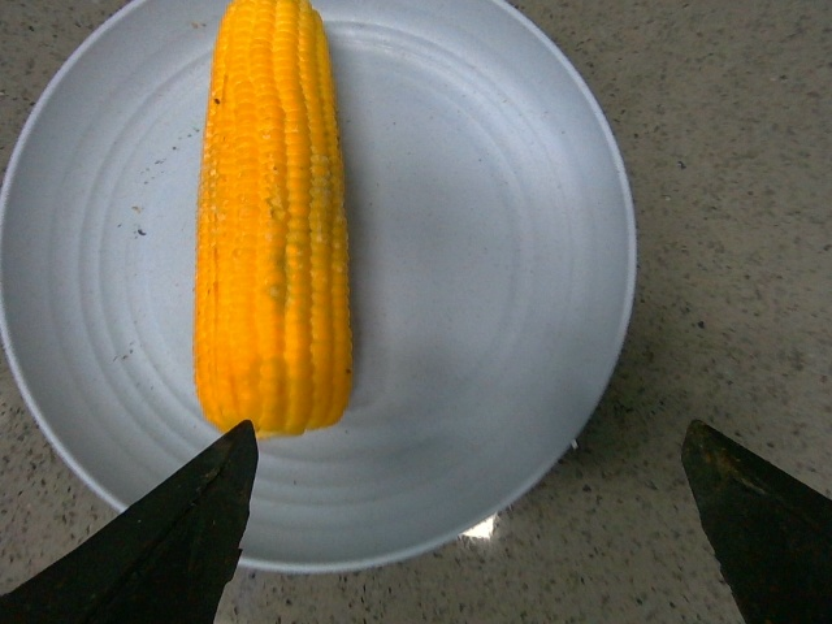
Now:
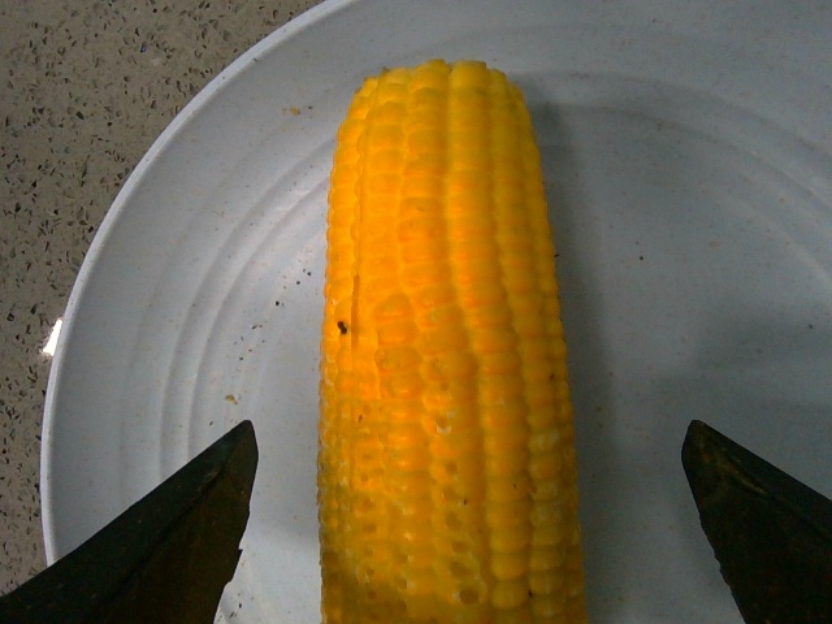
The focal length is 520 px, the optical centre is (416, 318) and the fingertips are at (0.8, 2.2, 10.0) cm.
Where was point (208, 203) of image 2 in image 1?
[133, 74]
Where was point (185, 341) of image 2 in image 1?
[106, 166]
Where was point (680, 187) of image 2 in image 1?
[414, 89]
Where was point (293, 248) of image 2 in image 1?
[187, 114]
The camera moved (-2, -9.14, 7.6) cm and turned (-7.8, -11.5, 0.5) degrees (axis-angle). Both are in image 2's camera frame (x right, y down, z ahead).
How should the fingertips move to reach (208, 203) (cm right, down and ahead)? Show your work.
In image 1: (133, 74)
Lens distortion: small
With the camera's turn undone = (133, 74) rotated by (7.8, 11.5, -0.5) degrees = (239, 9)
Shift in y = 9 - 203 = -194 px
Pixels from centre = 9 - 318 = -309 px
Depth = (focal length * move down - pixels from centre * move ahead) / shift = (520 * (-9.14) - (-309) * 7.6) / (-194) = (-4752.8 - (-2348.4)) / (-194) = -2404.4 / (-194) = 12.4 cm
Right of the camera = (x - centre x) * depth / focal length = (208 - 416) * 12.4 / 520 = -5.0 cm
Down from the camera = (y - centre y) * depth / focal length = (203 - 318) * 12.4 / 520 = -2.7 cm
From the fingertips = (right, down, depth) - fingertips = (-5.0, -2.7, 12.4) - (0.8, 2.2, 10.0) = (-5.8, -4.9, 2.4) cm
Between the fingers? no
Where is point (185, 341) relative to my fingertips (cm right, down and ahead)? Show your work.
In image 1: (106, 166)
Lens distortion: small
With the camera's turn undone = (106, 166) rotated by (7.8, 11.5, -0.5) degrees = (222, 106)
Shift in y = 106 - 341 = -235 px
Pixels from centre = 106 - 318 = -212 px
Depth = (focal length * move down - pixels from centre * move ahead) / shift = (520 * (-9.14) - (-212) * 7.6) / (-235) = (-4752.8 - (-1611.2)) / (-235) = -3141.6 / (-235) = 13.4 cm
Right of the camera = (x - centre x) * depth / focal length = (185 - 416) * 13.4 / 520 = -6.0 cm
Down from the camera = (y - centre y) * depth / focal length = (341 - 318) * 13.4 / 520 = 0.6 cm
From the fingertips = (right, down, depth) - fingertips = (-6.0, 0.6, 13.4) - (0.8, 2.2, 10.0) = (-6.8, -1.6, 3.4) cm
Between the fingers? no
